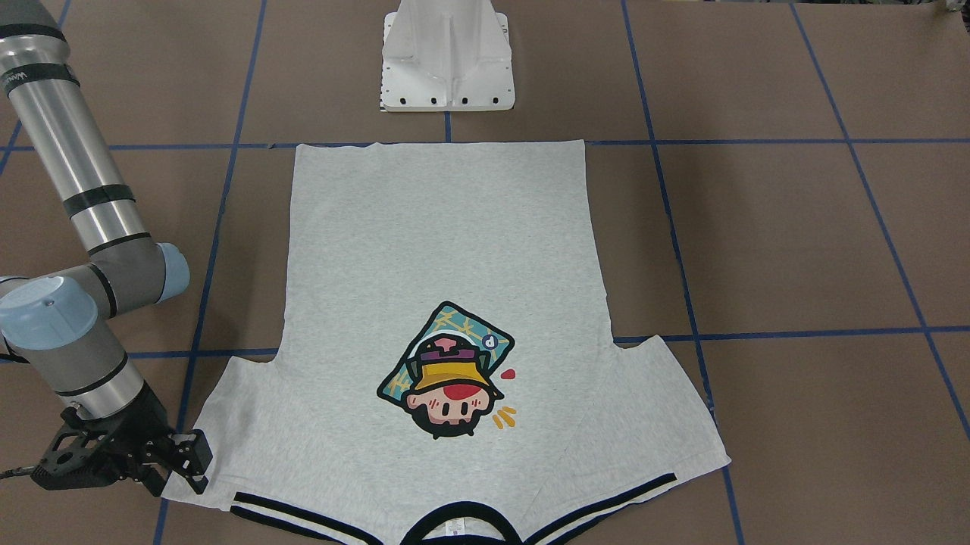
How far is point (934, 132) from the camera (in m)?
1.07
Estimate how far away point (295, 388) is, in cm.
78.9
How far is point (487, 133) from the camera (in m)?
1.02
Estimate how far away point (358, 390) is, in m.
0.79
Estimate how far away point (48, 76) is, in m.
0.65
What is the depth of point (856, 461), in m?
0.78
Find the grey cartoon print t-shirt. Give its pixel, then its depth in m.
(447, 365), 0.816 m
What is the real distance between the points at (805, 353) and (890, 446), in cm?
17.2
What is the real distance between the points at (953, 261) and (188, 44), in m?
1.53
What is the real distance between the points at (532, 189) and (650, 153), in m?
0.25
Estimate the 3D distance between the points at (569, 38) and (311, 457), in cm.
96.4
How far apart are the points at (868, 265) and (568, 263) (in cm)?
53.6
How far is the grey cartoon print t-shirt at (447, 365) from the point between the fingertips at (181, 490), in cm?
39.9
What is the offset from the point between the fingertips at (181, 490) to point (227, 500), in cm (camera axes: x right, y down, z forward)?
5.9, 1.8, 0.9
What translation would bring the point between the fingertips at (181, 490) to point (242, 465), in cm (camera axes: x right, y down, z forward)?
6.7, -2.0, 3.6
